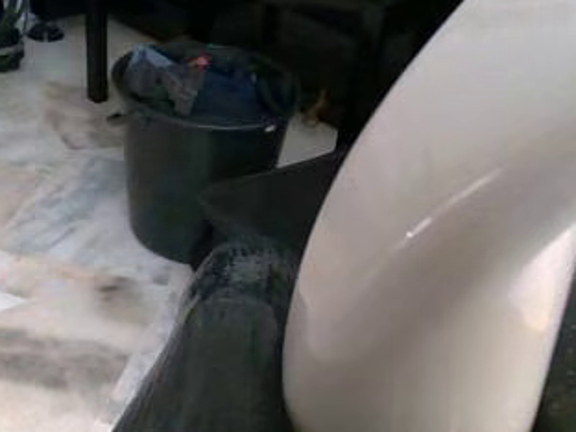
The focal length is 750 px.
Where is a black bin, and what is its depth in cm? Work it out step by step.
Location: (174, 154)
Endpoints: (126, 158), (283, 140)
Apparent size = sqrt((283 - 126)^2 + (158 - 140)^2) = 158 px
Actual size: about 23.5 cm
Depth = focal length * actual size / apparent size = 750 * 23.5 / 158 = 111.6 cm
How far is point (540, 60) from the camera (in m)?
0.069
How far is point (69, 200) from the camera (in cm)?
125.8
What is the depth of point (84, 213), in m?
1.237
